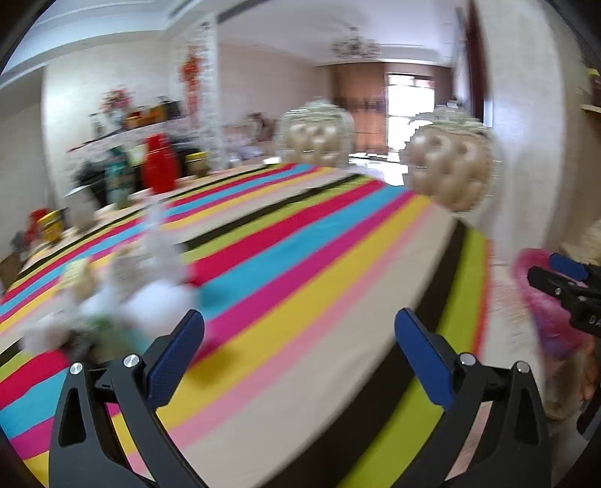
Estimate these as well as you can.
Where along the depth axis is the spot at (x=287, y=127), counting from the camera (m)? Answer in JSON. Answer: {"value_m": 1.358}
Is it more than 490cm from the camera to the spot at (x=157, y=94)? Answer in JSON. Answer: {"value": false}
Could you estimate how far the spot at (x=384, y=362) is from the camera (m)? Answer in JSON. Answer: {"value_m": 0.185}
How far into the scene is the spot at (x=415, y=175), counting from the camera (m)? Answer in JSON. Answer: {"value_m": 0.939}
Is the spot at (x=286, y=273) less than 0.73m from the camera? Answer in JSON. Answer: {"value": true}
